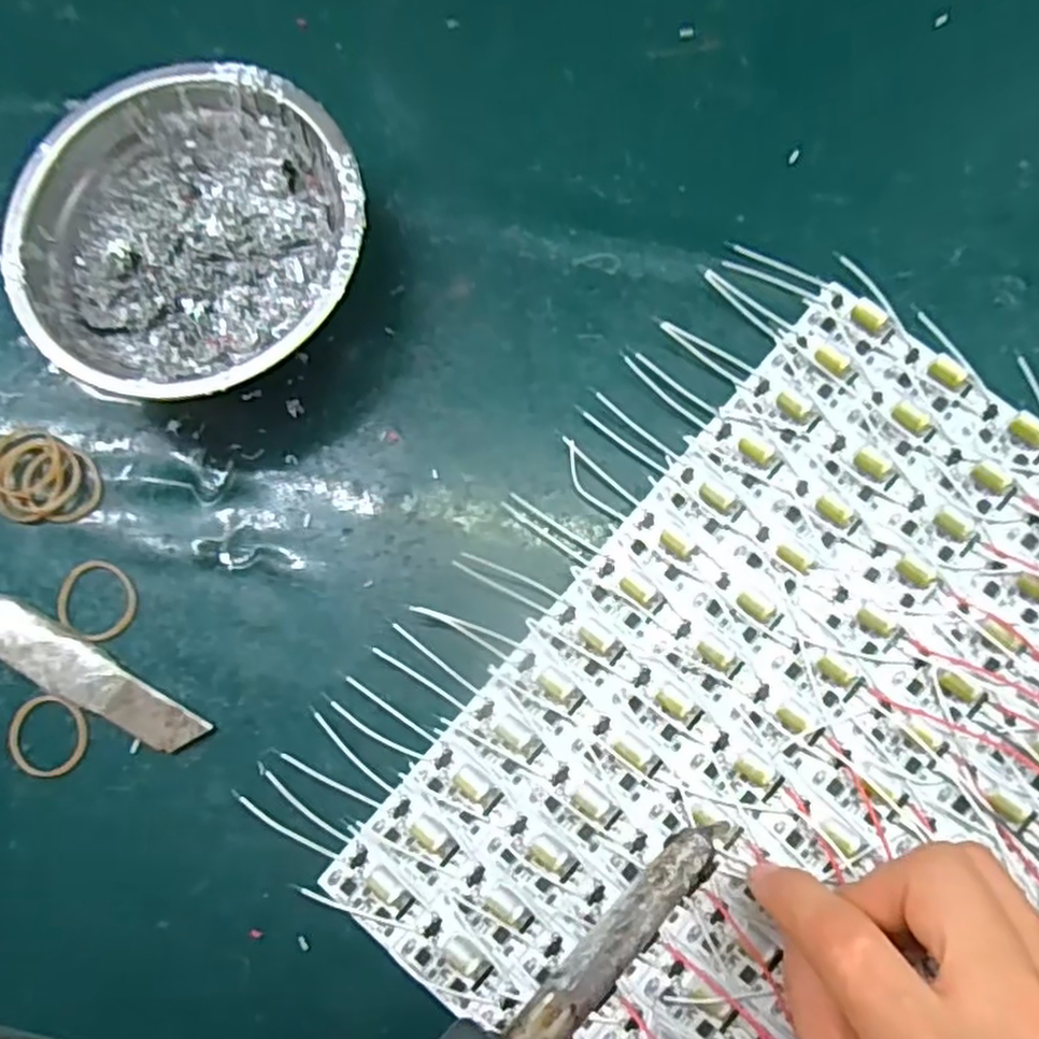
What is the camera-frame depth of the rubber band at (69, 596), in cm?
30.0
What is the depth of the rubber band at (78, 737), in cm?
29.4
